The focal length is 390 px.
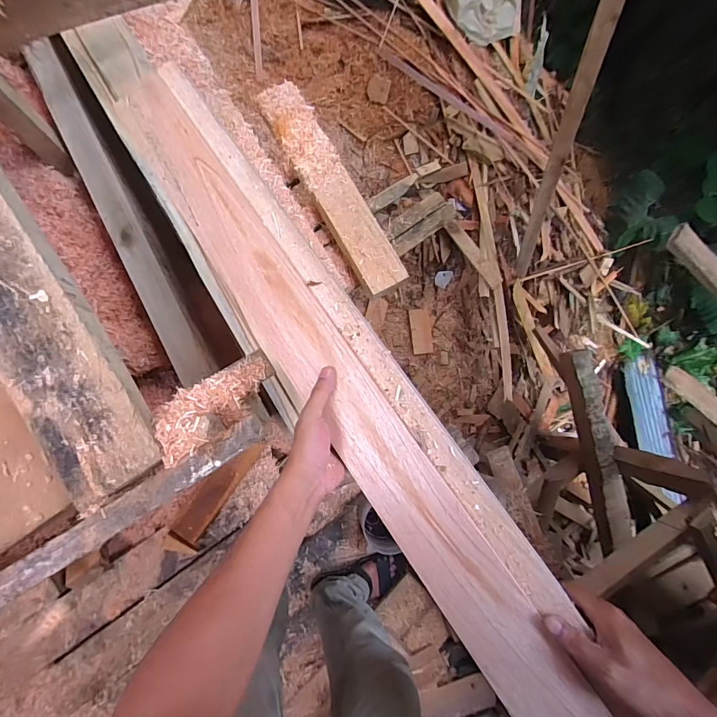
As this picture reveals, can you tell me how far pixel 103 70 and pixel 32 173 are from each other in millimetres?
267

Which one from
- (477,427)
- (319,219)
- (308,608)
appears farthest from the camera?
(477,427)

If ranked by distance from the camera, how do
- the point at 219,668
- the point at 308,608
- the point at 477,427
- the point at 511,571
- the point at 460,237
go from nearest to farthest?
the point at 219,668
the point at 511,571
the point at 308,608
the point at 460,237
the point at 477,427

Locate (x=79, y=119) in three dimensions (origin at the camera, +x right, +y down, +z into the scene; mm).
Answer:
(-598, -513, 841)

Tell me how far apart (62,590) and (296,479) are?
3.401 ft

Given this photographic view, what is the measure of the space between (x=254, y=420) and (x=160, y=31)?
3.889 ft

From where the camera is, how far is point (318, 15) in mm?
1781

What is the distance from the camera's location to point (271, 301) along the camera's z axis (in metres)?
0.482

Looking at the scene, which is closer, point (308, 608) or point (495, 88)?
point (308, 608)

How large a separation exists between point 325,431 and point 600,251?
235.2 centimetres

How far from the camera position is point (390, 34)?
5.702ft

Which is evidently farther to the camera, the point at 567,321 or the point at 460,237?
the point at 567,321

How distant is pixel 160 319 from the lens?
779 millimetres

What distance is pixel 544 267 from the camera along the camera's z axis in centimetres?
196.2

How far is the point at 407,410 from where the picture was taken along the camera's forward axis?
0.439 m

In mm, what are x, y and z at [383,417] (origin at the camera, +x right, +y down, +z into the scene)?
(28, 66, 437)

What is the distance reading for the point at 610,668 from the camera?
0.344 metres

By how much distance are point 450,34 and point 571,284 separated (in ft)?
4.233

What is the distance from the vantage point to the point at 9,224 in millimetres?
512

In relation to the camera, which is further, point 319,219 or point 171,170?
point 319,219

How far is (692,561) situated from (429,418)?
188.6 centimetres

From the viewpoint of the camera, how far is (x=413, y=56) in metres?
1.741

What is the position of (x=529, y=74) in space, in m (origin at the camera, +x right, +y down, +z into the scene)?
(0.835, -1.381, 1.910)
